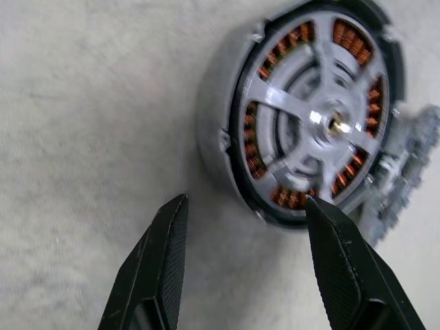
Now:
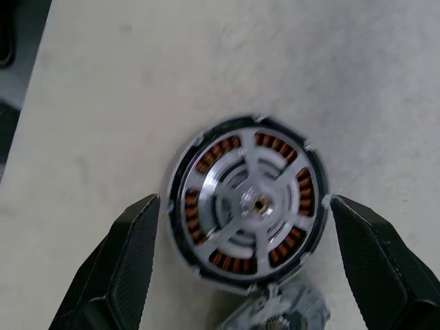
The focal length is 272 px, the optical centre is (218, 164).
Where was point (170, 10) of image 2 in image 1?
out of view
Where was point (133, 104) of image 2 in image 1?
out of view
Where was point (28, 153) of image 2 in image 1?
out of view
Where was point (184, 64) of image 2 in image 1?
out of view
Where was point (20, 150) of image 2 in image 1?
out of view
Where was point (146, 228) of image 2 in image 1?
on the gripper
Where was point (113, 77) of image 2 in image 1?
out of view
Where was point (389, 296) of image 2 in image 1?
on the gripper
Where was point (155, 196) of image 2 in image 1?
on the gripper
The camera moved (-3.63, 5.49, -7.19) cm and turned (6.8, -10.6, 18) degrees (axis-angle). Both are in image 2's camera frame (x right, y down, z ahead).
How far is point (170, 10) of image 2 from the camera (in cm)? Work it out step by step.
In image 1: out of view, so can't triangulate
Depth by eye ≈ 14.2 cm
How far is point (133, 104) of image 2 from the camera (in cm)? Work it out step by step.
In image 1: out of view, so can't triangulate
Depth by eye ≈ 13.5 cm
